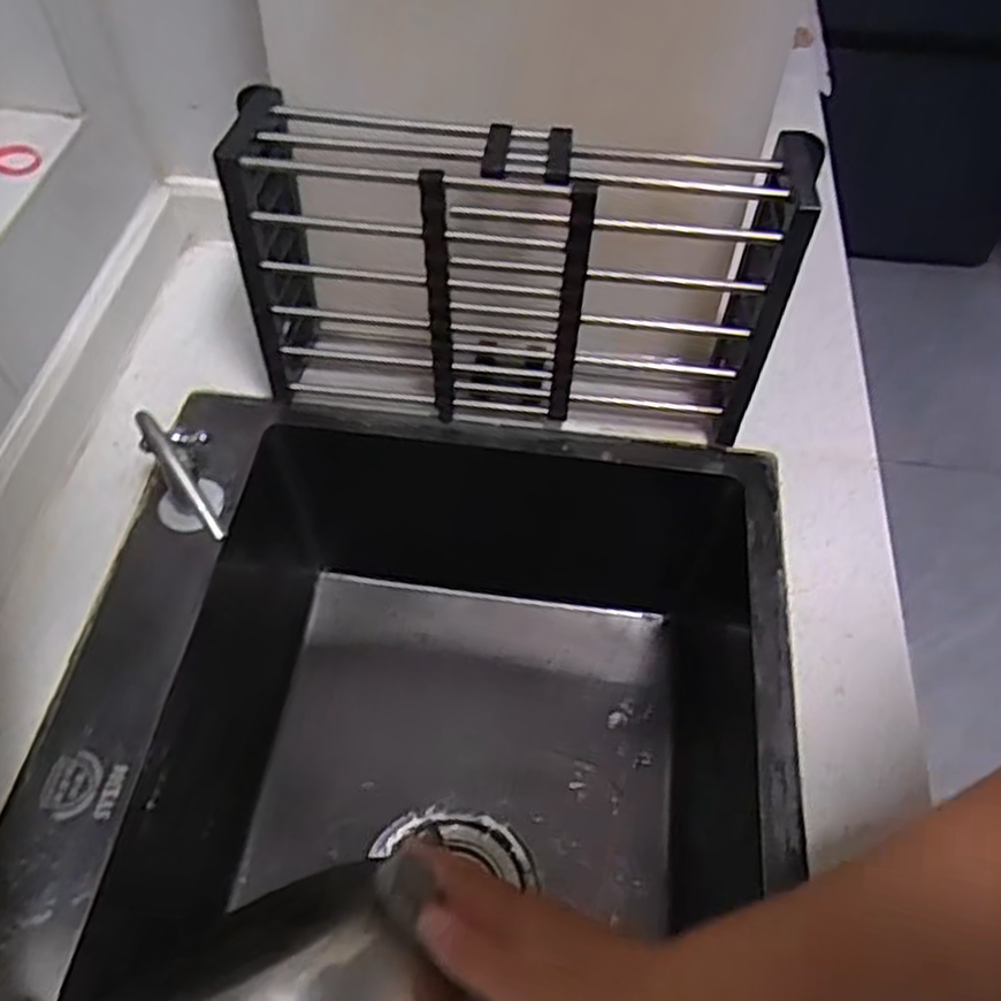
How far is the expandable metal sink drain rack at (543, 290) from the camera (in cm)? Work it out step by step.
Opposite edges: (213, 157), (821, 211)
True size ≈ 41.9 cm
Size in pixels = √((821 − 213)² + (211 − 157)²) = 610 px
Focal length ≈ 840 px
Depth = focal length × true size / size in pixels = 840 × 41.9 / 610 = 57.7 cm
